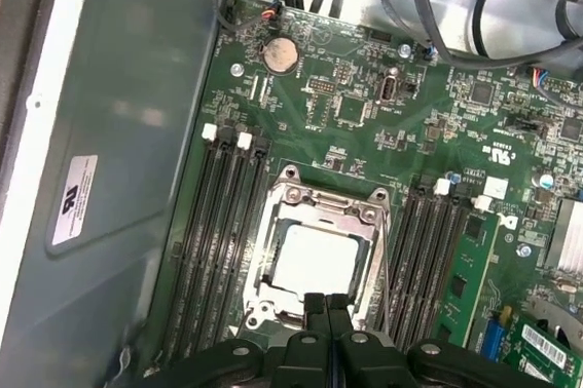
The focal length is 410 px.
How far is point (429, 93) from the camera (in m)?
0.245
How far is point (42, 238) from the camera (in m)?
0.124
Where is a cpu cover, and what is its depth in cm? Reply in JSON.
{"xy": [326, 204], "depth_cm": 24.0}
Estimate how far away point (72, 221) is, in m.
0.139
